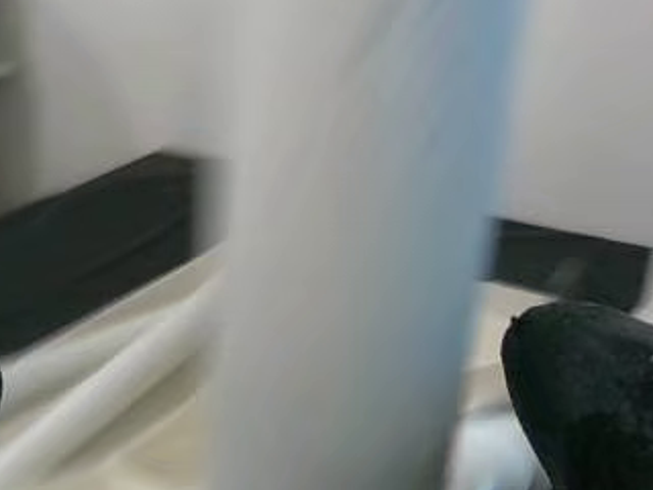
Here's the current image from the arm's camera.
Please tell me the depth of the surface at x=388, y=203 as seen from the camera.
(a) 18.7 centimeters (b) 9.4 centimeters
=> b
From where this photo was taken, how far away is the surface at x=333, y=192?
(a) 9.3 centimeters (b) 16.9 centimeters (c) 30.9 centimeters
=> a
Let me know the depth of the surface at x=354, y=82.
(a) 8.9 centimeters (b) 6.1 centimeters
=> a
Find the real distance, not the image one, between the surface at x=411, y=203 and the surface at x=388, y=203.
=> 0.3 centimeters
Depth estimate for the surface at x=331, y=158, please.
(a) 9.1 centimeters (b) 18.1 centimeters
=> a
